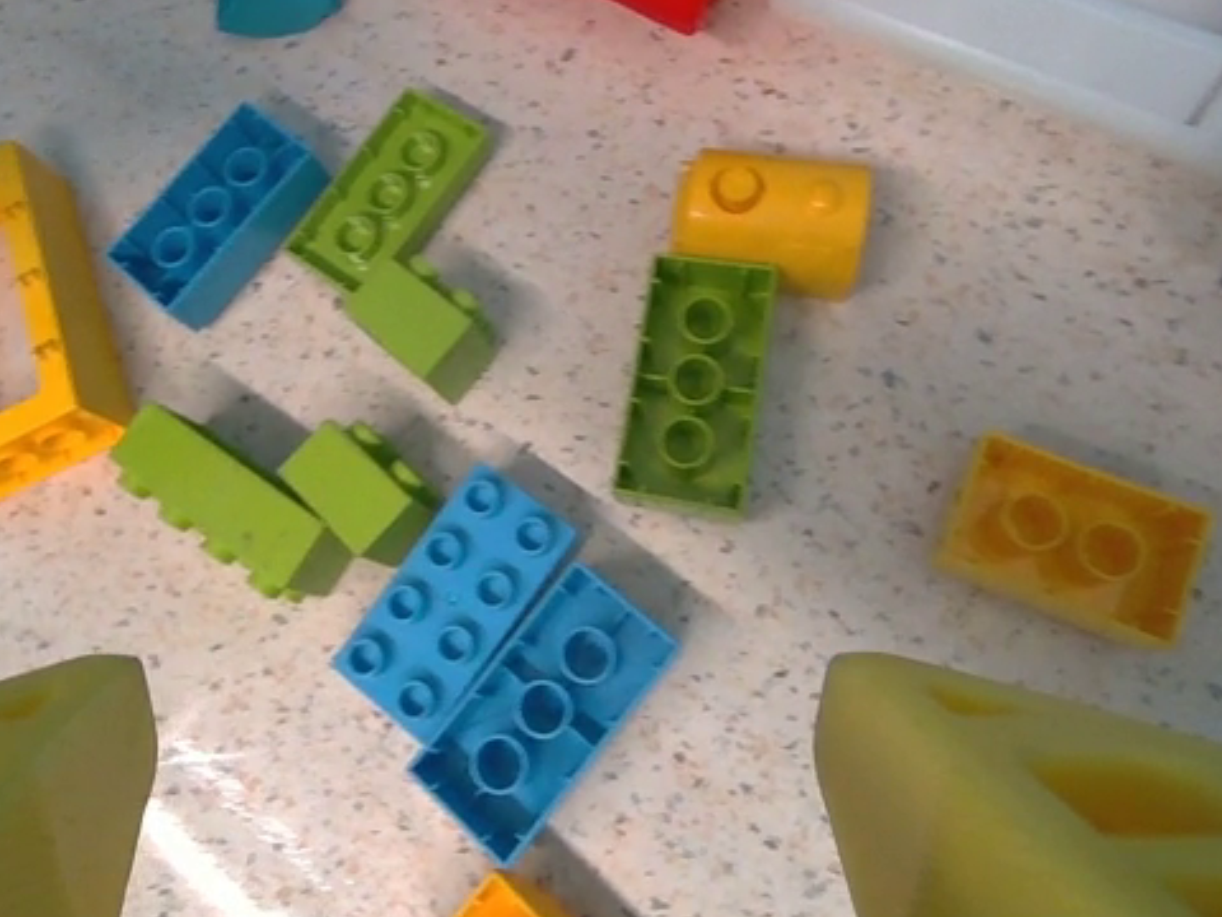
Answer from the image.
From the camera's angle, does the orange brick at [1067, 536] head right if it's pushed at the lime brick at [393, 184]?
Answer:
no
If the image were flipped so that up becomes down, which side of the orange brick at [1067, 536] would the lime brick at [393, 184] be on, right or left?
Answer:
left
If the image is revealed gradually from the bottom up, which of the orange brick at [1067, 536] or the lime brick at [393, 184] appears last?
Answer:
the lime brick
